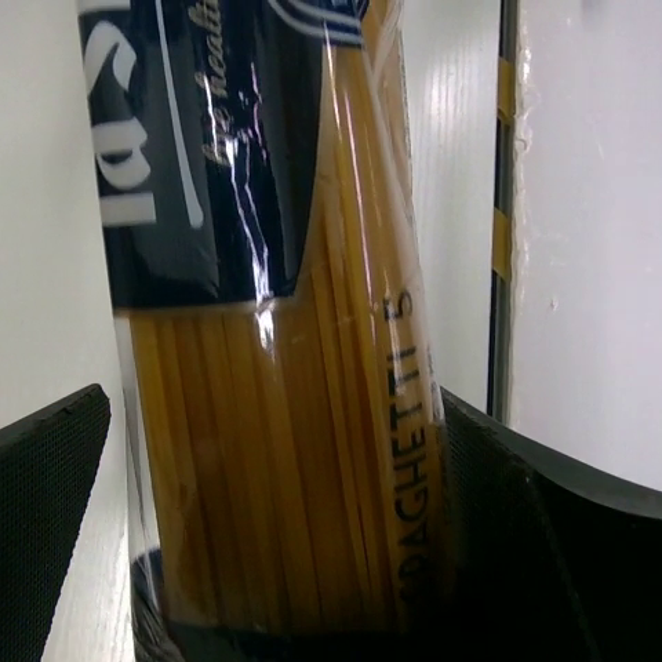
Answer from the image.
Viewed upside down, would the blue-labelled spaghetti pack near [291, 520] look lower in the photo than the dark-blue label near [206, 86]? no
Cropping away the upper part of the picture bit by bit, which of the dark-blue label near [206, 86] or the blue-labelled spaghetti pack near [291, 520] is the last to remain? the blue-labelled spaghetti pack
Suppose two copies of the dark-blue label near [206, 86] slid sideways at the same speed in opposite directions. Which way, right or left, is the one that exits the photo first going? left
